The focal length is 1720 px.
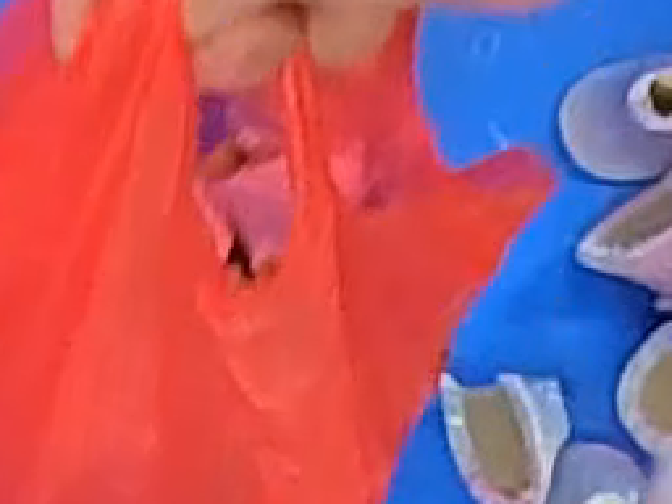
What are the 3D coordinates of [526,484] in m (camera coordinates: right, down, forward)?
(0.067, 0.082, 0.613)

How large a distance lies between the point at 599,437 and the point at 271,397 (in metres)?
0.247

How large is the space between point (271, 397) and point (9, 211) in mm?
78

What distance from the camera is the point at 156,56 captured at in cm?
36.0

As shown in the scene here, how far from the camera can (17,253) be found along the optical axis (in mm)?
407

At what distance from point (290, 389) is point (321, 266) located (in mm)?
35

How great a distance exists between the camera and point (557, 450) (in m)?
0.614

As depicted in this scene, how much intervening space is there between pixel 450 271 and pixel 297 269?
91 millimetres

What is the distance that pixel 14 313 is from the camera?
1.369ft

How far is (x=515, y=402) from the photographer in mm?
612

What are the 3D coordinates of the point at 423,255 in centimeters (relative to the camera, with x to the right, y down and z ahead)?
(2.4, 0.1, 47.0)

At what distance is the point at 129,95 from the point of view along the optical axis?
1.193ft

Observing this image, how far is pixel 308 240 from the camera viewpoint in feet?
1.297

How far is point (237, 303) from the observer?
396mm

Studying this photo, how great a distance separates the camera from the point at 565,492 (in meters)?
0.620

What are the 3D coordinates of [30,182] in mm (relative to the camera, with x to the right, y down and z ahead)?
(-71, -16, 395)

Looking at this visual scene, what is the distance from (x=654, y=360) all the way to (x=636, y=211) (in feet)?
0.202
